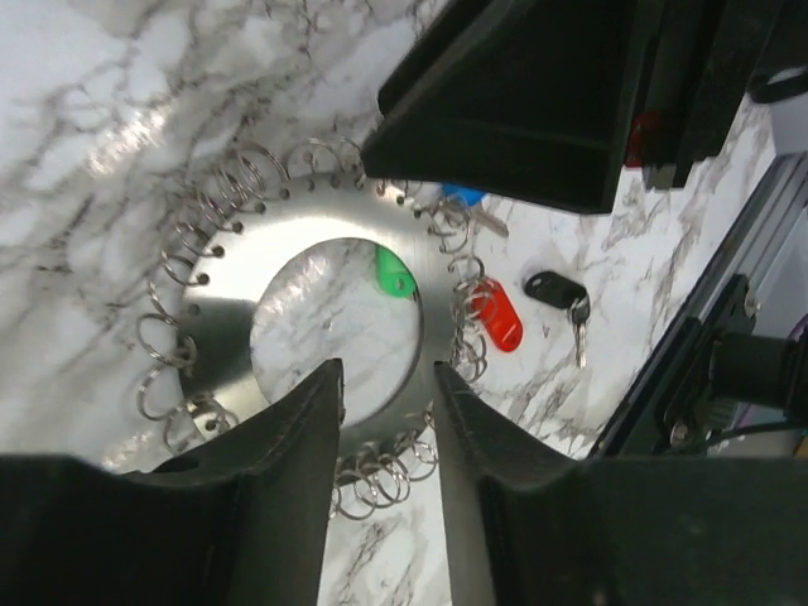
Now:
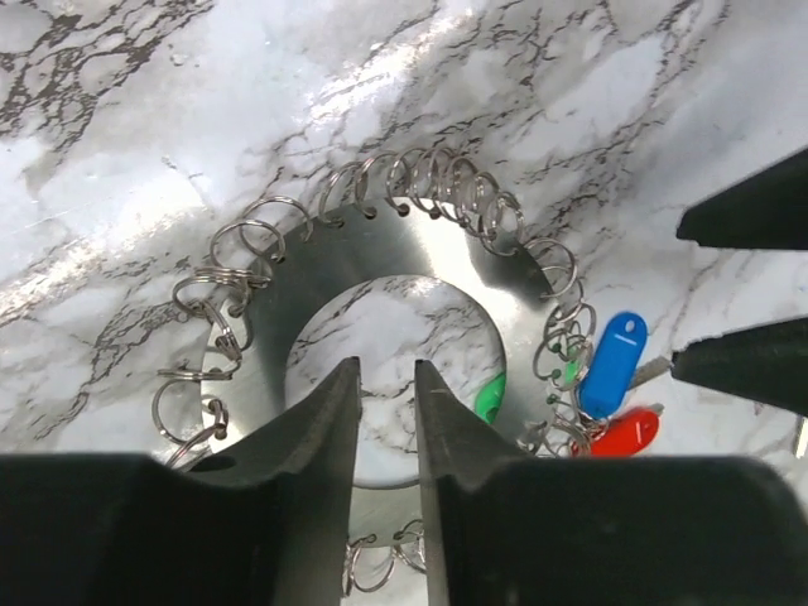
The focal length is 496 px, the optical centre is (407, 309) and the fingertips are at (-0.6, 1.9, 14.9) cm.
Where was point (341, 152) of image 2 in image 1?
[128, 107]
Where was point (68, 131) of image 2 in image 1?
out of view
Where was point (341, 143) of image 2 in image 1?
[126, 98]
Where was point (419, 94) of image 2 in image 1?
[201, 53]
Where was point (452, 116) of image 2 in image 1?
[238, 77]
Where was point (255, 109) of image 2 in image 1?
[19, 57]
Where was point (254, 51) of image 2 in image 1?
out of view
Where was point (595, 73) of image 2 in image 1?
[362, 47]
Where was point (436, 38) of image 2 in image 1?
[210, 3]
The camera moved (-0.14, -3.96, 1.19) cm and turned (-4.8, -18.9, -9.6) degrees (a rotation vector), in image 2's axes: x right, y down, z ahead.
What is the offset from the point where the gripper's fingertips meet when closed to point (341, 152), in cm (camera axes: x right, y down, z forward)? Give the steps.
Match in image 1: (128, 107)
Lens distortion: small
Corrected for the turn = (128, 107) rotated by (4.8, 18.9, 9.6) degrees = (345, 53)
Parallax in y = 53 − 152 = -99 px
Pixels from centre = 53 − 309 = -256 px
Depth = (focal length × move down − pixels from centre × move ahead) ÷ parallax = (496 × (-3.96) − (-256) × 1.19) ÷ (-99) = (-1964.16 − (-304.64)) ÷ (-99) = -1659.52 ÷ (-99) = 16.8 cm
Right of the camera = (x − centre x) × depth ÷ focal length = (341 − 407) × 16.8 ÷ 496 = -2.2 cm
Down from the camera = (y − centre y) × depth ÷ focal length = (152 − 309) × 16.8 ÷ 496 = -5.3 cm
Offset = (right, down, depth) − fingertips = (-2.2, -5.3, 16.8) − (-0.6, 1.9, 14.9) = (-1.6, -7.2, 1.9) cm
Between the fingers? no
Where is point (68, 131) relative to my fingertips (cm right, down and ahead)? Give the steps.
Match in image 1: out of view, so can't triangulate
Depth ≈ 14.0 cm
Right of the camera ≈ -9.7 cm
Down from the camera ≈ -5.1 cm
Offset = (right, down, depth) − fingertips = (-9.7, -5.1, 14.0) − (-0.6, 1.9, 14.9) = (-9.1, -7.0, -0.9) cm
Between the fingers? no
